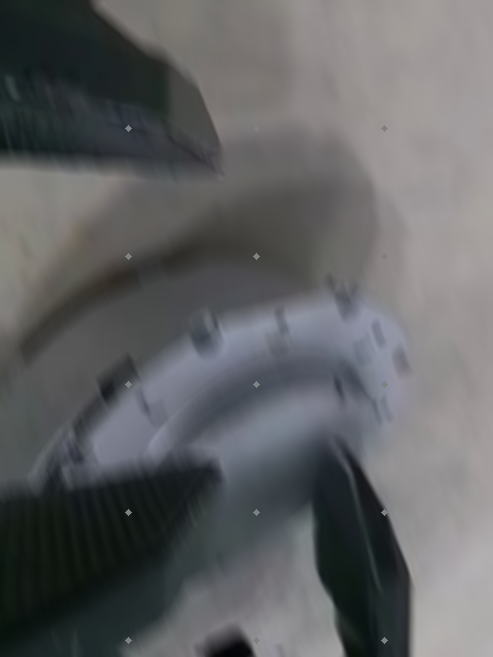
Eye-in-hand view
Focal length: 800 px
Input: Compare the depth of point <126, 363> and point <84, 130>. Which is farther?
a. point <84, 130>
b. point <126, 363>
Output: b.
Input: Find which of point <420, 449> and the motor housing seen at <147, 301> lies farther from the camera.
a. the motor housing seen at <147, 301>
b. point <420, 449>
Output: b.
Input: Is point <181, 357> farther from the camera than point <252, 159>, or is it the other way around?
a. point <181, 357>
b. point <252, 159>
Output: b.
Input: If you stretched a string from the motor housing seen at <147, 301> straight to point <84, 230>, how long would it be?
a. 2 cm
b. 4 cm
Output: a.
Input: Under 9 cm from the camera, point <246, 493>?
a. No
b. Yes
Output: a.
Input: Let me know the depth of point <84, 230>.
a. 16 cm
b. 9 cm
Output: a.
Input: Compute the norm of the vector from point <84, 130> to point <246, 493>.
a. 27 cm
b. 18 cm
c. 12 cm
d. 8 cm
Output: c.
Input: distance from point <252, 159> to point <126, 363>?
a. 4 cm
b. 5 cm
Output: b.
